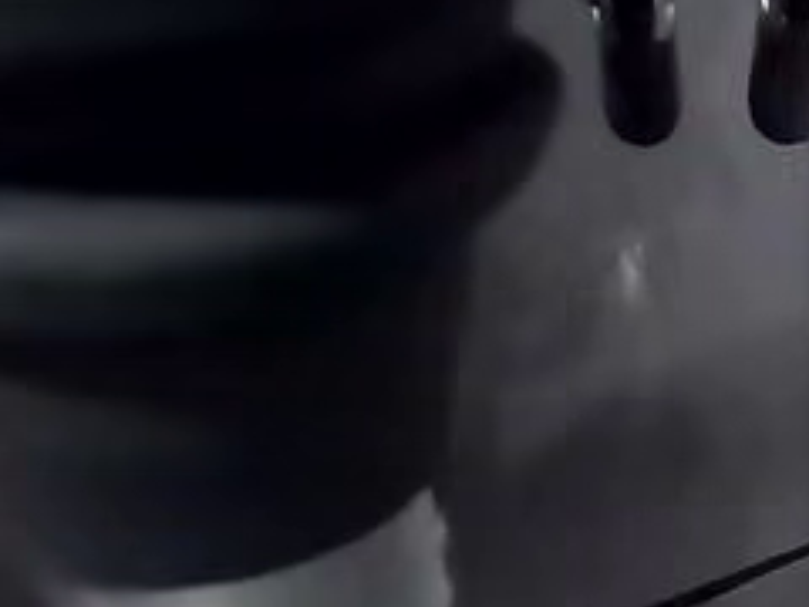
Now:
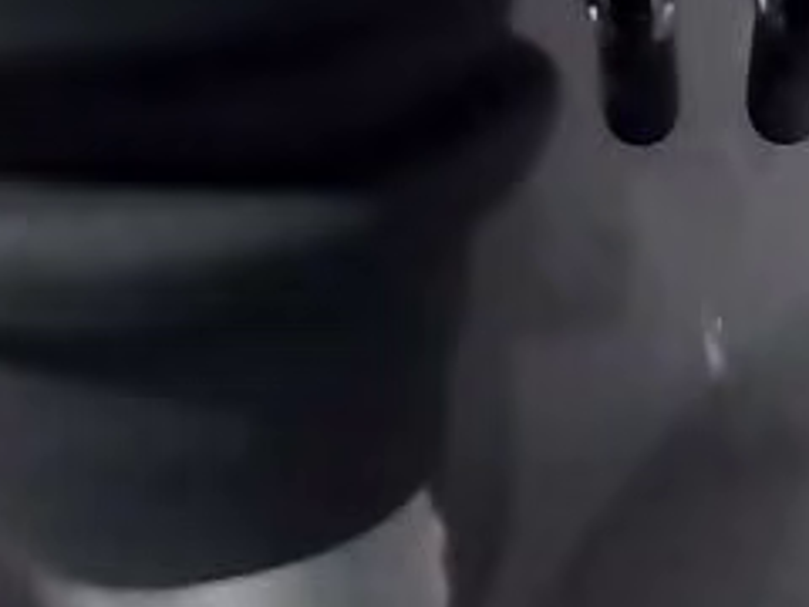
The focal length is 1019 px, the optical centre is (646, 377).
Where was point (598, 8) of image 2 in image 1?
on the gripper
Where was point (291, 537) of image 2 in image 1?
on the gripper
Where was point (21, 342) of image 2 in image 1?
on the gripper
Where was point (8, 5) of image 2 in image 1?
on the gripper
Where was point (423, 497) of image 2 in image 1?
on the gripper
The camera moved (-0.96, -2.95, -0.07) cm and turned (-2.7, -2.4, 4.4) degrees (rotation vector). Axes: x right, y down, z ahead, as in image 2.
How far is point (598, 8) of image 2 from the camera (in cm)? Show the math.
Match in image 1: it moves with the camera, so can't triangulate
Depth: about 14.8 cm
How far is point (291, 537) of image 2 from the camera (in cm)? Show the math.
Match in image 1: it moves with the camera, so can't triangulate
Depth: about 6.1 cm
